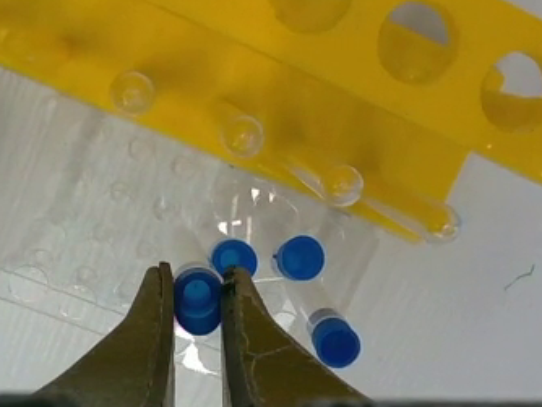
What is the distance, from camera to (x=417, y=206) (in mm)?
203

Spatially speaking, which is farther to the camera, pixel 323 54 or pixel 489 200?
pixel 489 200

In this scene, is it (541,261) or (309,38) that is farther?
(541,261)

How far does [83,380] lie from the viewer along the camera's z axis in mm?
80

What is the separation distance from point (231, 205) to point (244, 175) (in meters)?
0.013

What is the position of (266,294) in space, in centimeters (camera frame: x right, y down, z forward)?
(-0.2, 3.9, 27.2)

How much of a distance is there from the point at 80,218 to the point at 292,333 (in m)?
0.104

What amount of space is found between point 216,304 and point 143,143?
0.135 metres

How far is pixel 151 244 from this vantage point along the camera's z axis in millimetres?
261

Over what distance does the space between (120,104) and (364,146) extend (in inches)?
4.70

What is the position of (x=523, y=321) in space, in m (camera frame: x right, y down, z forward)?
(0.115, 0.054, 0.300)

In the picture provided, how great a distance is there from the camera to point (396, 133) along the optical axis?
25.9 centimetres

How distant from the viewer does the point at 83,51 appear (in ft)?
0.754

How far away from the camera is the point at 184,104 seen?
242 mm

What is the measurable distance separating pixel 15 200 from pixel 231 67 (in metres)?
0.102

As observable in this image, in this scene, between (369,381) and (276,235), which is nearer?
(276,235)

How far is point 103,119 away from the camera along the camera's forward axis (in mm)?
248

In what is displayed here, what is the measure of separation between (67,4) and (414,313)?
19.5 cm

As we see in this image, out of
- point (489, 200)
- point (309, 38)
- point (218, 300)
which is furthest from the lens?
point (489, 200)

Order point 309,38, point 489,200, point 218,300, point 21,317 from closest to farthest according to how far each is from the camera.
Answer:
1. point 218,300
2. point 309,38
3. point 21,317
4. point 489,200

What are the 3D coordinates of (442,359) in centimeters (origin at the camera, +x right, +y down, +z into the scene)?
(7.8, 7.1, 29.7)

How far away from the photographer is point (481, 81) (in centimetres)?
17.6

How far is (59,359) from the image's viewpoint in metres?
0.265
